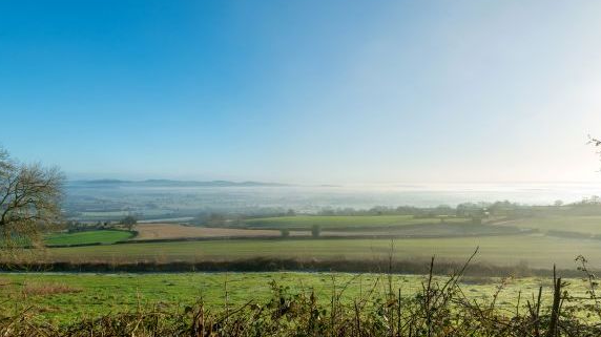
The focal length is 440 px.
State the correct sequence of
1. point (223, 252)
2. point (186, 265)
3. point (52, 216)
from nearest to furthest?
point (52, 216), point (186, 265), point (223, 252)

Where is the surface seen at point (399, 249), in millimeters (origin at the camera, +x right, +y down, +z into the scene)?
(13377, 10973, 58916)

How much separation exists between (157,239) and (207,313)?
2629 inches

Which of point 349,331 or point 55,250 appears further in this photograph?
point 55,250

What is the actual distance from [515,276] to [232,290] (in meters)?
25.4

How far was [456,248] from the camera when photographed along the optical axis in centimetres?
6146

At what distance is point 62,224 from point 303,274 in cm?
2163

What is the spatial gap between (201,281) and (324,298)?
61.0ft

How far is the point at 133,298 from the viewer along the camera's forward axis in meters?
25.2

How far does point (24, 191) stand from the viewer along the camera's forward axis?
26830 mm

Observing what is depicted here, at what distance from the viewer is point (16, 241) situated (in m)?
26.2

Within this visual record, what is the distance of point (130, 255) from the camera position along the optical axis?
167 feet

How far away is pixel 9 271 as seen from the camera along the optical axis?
137 ft

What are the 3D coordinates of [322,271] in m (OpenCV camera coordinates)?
(2.26, 10.93, 45.97)

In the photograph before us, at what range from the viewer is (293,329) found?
210 inches

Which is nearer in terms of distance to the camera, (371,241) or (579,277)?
(579,277)

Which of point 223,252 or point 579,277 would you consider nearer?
point 579,277

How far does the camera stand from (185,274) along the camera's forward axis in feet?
138

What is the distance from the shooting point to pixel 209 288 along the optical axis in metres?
30.9

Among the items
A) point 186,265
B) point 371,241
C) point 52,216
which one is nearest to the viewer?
point 52,216

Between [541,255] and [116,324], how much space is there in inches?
2254

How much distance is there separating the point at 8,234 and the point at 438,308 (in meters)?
29.0

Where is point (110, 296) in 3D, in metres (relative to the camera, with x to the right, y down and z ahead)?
(-11.63, 7.87, 26.34)
